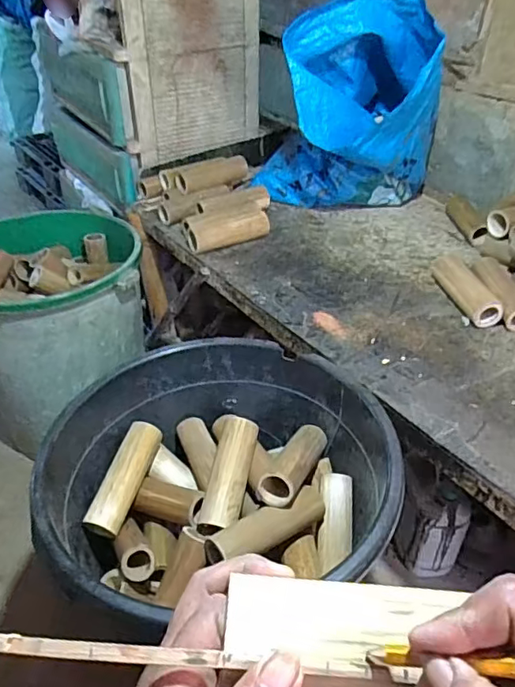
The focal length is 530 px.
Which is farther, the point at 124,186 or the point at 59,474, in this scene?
the point at 124,186

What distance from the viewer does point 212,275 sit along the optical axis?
3.679 ft

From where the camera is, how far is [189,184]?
1.280m

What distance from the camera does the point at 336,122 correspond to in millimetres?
1113

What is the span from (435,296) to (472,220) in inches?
13.15

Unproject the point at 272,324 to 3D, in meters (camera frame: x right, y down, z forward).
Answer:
(0.029, -0.034, 0.990)

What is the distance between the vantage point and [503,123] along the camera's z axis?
4.066 ft

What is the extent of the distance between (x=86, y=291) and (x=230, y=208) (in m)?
0.382

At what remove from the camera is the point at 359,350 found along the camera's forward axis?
35.36 inches

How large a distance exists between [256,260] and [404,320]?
348 mm

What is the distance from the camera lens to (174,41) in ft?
4.250

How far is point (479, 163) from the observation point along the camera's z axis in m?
1.307

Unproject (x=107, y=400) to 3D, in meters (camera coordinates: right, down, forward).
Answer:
(-0.241, 0.092, 0.860)

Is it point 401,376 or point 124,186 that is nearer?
point 401,376

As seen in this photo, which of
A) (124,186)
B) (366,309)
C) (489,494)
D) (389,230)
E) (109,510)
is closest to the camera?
(489,494)

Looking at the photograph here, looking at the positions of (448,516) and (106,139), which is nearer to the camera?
(448,516)

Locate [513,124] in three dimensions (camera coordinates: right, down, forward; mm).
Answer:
(578, -494, 1206)

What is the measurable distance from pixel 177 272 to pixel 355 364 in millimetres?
827

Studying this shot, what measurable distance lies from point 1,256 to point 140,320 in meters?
0.353

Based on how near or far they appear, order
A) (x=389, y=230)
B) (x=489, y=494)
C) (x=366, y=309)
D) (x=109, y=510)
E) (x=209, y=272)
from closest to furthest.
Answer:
(x=489, y=494), (x=109, y=510), (x=366, y=309), (x=209, y=272), (x=389, y=230)

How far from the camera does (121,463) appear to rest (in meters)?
0.843

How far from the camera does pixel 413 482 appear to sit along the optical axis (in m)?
1.046

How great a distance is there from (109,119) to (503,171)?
0.961 metres
